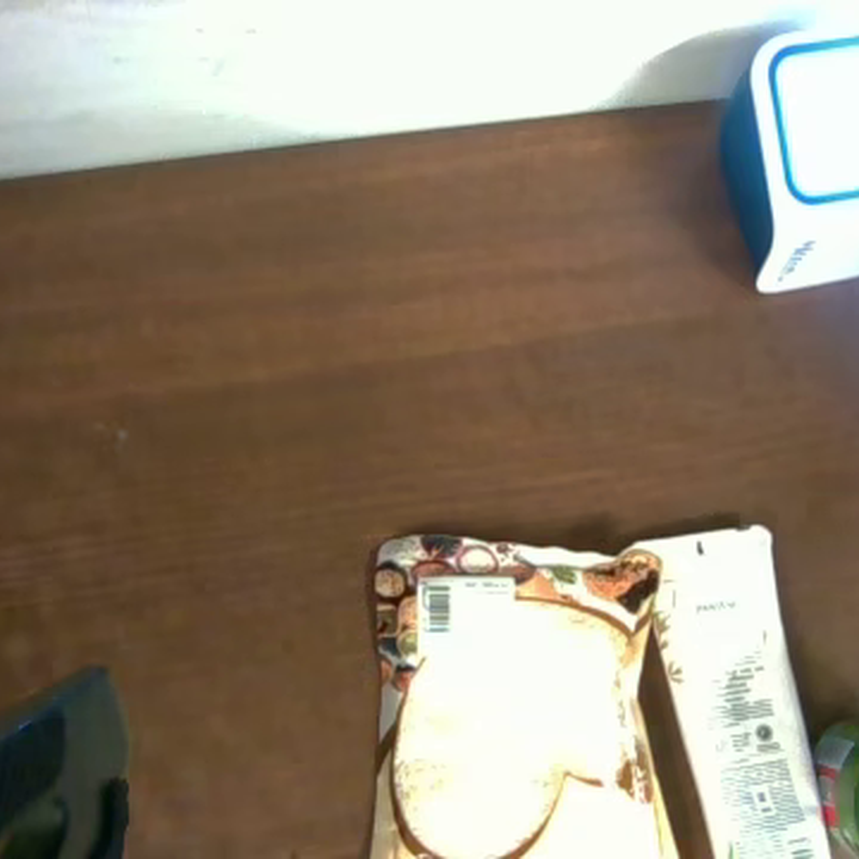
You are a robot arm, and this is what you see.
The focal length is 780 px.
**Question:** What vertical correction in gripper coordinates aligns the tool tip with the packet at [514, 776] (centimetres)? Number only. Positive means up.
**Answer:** -24.5

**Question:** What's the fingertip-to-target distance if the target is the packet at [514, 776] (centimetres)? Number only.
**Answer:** 31.2

